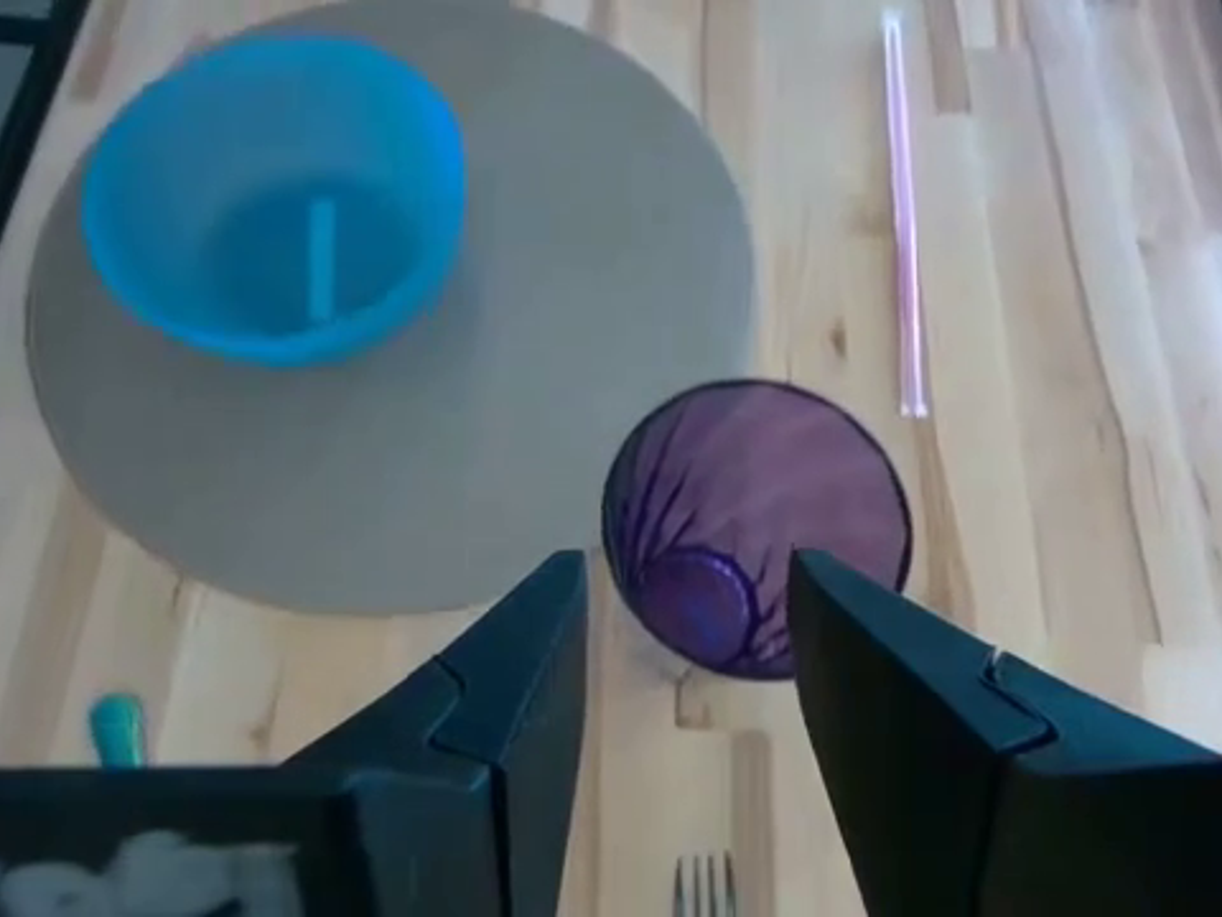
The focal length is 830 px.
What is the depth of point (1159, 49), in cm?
53.1
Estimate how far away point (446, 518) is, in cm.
39.1
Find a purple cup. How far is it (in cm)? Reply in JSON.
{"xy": [752, 475], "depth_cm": 26.5}
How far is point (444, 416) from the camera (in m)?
0.411
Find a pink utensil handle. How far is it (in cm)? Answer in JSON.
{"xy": [912, 327], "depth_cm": 44.4}
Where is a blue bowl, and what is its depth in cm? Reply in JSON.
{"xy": [278, 169], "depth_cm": 44.0}
